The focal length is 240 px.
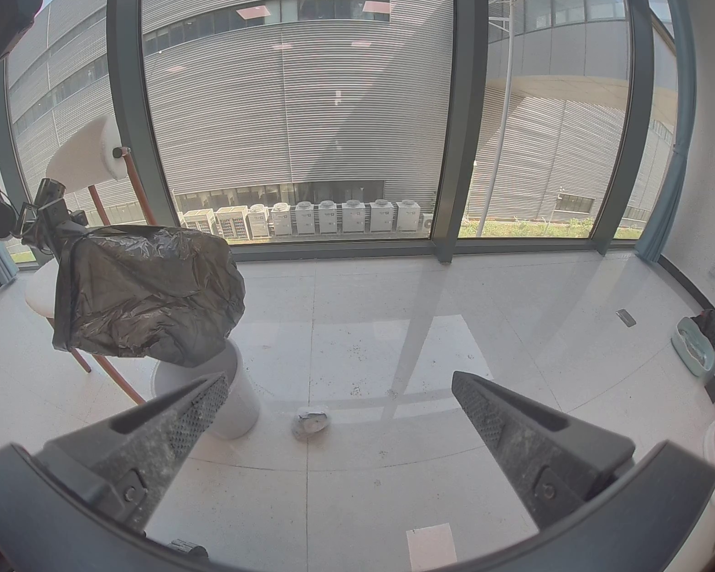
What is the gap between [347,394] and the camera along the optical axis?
0.677 meters

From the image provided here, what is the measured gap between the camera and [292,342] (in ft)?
2.607

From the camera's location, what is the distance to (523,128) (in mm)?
938

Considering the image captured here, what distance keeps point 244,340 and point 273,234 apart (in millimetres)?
584

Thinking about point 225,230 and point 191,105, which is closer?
point 191,105

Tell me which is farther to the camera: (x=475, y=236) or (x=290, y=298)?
(x=475, y=236)

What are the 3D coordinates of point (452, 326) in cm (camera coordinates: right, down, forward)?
(36.4, 15.7, 87.6)

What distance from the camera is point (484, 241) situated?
1.276 metres

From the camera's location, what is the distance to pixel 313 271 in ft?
3.563

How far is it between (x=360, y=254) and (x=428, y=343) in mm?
556

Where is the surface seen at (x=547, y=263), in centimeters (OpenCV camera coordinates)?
(115.8, -11.0, 120.6)

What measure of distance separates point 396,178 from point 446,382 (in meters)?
0.890

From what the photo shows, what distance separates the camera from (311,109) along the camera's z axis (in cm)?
81.5

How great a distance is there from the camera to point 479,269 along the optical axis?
114.7 cm

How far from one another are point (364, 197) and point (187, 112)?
36.49 inches

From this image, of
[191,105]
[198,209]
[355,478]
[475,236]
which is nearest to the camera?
[355,478]

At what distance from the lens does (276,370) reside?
2.345ft

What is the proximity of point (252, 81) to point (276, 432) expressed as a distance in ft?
4.159

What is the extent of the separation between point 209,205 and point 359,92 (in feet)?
2.914

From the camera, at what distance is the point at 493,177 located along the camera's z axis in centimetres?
109.8

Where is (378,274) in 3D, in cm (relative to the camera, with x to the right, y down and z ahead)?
(9.9, -5.4, 109.3)

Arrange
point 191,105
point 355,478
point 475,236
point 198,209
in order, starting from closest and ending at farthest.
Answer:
point 355,478, point 191,105, point 198,209, point 475,236
